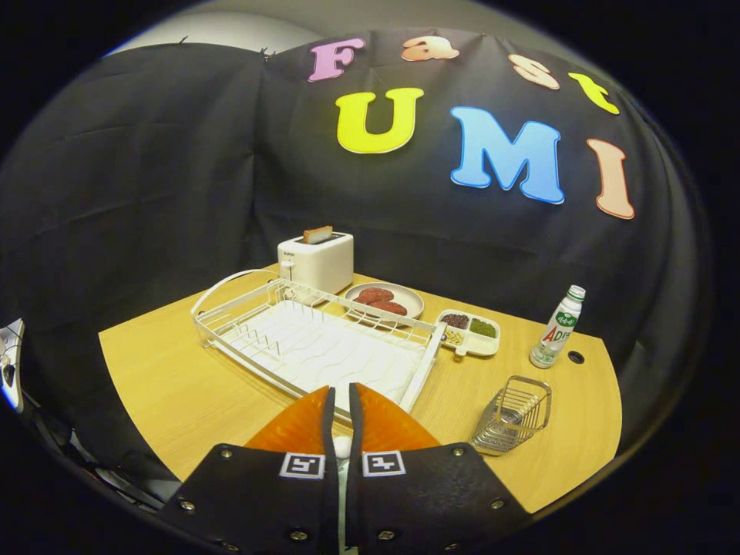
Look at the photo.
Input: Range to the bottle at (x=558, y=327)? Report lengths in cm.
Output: 37.5
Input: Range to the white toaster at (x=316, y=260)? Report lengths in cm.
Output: 56.5
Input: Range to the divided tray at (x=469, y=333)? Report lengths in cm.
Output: 51.1
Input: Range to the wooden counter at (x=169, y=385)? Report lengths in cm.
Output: 27.6
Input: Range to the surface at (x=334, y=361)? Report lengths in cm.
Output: 40.1
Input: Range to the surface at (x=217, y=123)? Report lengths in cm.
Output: 67.3
